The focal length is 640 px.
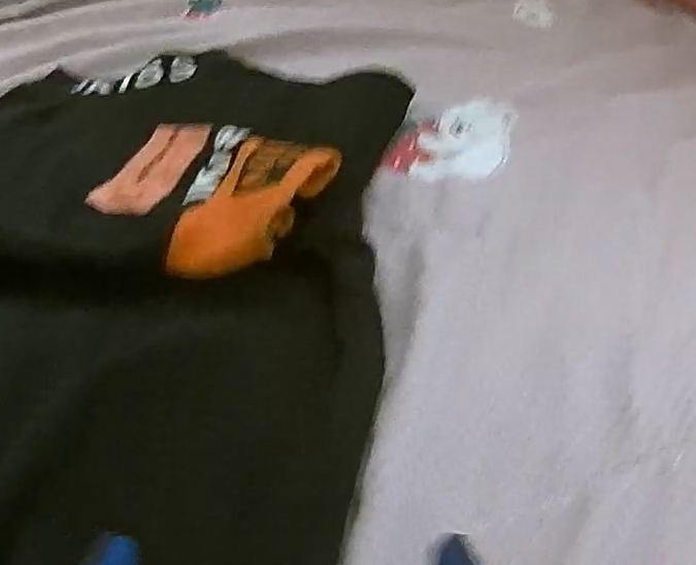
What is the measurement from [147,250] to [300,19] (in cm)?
30.6

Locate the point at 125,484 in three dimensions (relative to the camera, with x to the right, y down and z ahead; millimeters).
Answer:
(-69, 61, 180)

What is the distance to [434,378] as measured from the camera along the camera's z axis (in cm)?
21.6

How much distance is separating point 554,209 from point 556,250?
32mm

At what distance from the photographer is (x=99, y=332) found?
0.24 meters

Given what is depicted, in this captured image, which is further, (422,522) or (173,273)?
(173,273)

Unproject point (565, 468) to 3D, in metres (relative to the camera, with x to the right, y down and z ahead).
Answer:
(0.071, 0.057, 0.190)

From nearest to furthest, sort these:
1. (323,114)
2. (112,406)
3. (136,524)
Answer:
(136,524) < (112,406) < (323,114)

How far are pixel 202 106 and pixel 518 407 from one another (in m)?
0.28

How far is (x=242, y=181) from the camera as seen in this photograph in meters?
0.29

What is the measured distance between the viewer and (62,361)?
221mm

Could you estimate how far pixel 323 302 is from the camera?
25.2 cm

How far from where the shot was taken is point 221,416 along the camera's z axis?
0.660 ft

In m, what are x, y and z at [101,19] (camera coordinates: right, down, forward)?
(-0.227, -0.264, 0.543)

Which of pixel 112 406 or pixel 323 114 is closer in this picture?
pixel 112 406

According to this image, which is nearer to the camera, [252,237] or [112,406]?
[112,406]

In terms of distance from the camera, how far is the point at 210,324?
23.8cm

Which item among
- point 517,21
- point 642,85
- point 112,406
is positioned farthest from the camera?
point 517,21

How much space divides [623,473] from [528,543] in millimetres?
43

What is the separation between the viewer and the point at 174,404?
204 millimetres

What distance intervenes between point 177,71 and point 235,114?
8.7 centimetres

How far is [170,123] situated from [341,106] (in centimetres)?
10.6

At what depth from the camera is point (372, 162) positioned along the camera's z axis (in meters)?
0.33
